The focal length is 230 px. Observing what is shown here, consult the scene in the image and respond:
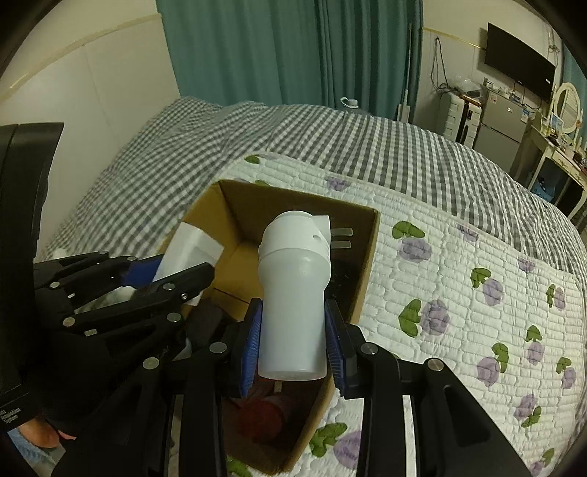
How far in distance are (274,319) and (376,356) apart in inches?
2.01

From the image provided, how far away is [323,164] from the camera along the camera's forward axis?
0.375 m

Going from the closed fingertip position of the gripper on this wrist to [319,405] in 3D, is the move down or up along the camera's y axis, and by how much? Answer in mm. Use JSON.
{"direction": "down", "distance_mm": 59}

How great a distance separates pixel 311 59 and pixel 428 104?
3.597ft

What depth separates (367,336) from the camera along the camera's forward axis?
23.1cm

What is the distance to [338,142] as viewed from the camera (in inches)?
16.24

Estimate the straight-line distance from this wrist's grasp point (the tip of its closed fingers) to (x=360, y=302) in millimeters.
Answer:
52

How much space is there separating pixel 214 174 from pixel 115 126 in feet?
1.788

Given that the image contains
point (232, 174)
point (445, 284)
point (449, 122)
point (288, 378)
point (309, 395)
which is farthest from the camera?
point (449, 122)

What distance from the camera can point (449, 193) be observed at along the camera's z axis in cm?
30.7

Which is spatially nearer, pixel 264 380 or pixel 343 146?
pixel 264 380

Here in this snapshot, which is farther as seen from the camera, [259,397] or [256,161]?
[256,161]

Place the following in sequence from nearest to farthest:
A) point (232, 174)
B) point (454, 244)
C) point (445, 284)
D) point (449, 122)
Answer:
1. point (445, 284)
2. point (454, 244)
3. point (232, 174)
4. point (449, 122)

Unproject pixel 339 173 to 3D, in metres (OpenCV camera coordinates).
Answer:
(0.078, -0.122, 0.359)

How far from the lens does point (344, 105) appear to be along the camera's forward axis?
1.299 meters

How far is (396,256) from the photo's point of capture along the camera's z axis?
277 mm

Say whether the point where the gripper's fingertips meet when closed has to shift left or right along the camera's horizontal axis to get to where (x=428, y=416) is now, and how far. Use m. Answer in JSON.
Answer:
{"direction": "right", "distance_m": 0.040}

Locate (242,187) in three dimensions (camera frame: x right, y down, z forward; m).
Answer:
(-0.055, -0.064, 0.235)

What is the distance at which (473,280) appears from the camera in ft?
0.788

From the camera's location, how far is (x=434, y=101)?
1389mm

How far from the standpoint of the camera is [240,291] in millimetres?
274

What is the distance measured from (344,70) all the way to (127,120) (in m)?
1.921

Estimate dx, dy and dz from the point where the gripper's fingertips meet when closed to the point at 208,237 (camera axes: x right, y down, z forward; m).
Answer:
(-0.062, -0.043, 0.024)

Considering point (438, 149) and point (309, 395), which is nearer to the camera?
point (309, 395)

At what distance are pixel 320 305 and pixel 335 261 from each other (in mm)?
157

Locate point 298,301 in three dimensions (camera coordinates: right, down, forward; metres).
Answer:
(0.003, 0.027, 0.107)
